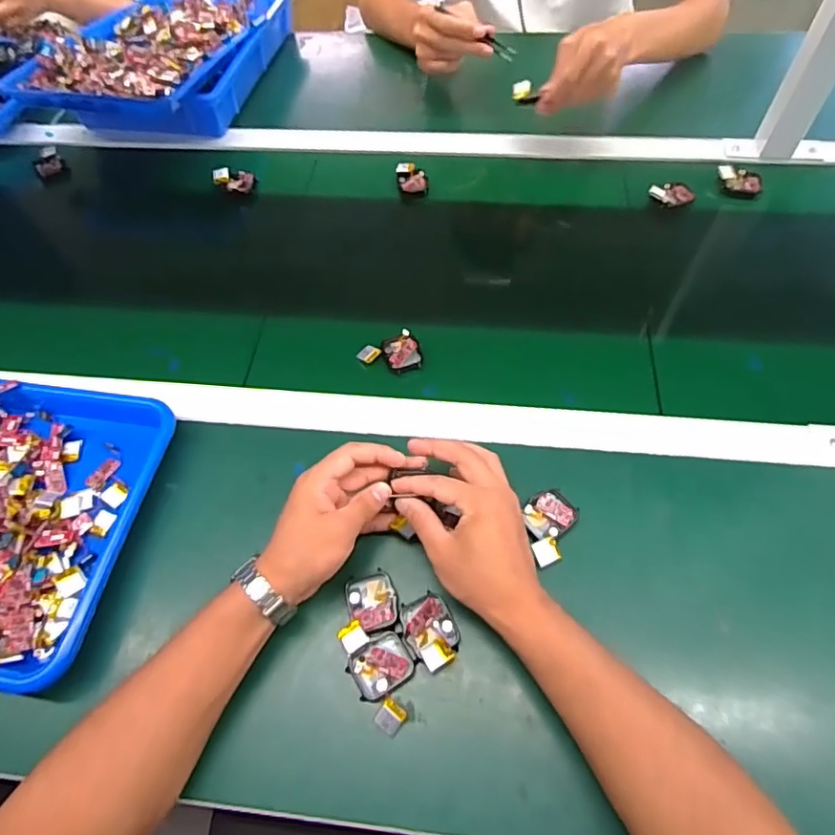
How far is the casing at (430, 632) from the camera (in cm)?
42.8
